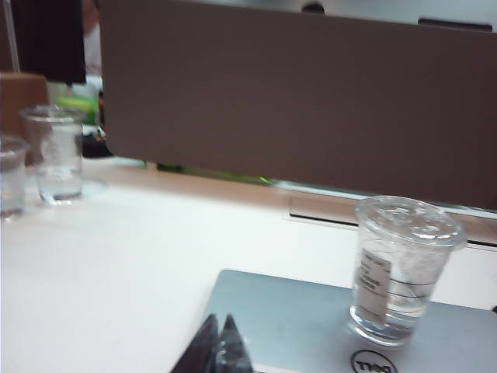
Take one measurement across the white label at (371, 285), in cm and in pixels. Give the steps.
Actual size ≈ 3.1 cm
Edge pixels: (357, 284), (388, 287)
Size in the image = √((388 - 357)² + (287 - 284)²) = 31 px
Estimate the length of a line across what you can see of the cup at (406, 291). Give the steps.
Actual size ≈ 14.2 cm
Edge pixels: (404, 343), (412, 200)
Size in the image = √((412 - 404)² + (343 - 200)²) = 143 px
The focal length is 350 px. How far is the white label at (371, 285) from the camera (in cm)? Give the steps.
Depth = focal length × actual size / size in the image = 350 × 3.1 / 31 = 35.0 cm
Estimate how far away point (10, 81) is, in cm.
67.2
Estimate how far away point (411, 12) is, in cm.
251.2
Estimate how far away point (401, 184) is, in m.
0.731
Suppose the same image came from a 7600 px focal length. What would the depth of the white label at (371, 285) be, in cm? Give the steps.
Depth = focal length × actual size / size in the image = 7600 × 3.1 / 31 = 760.0 cm
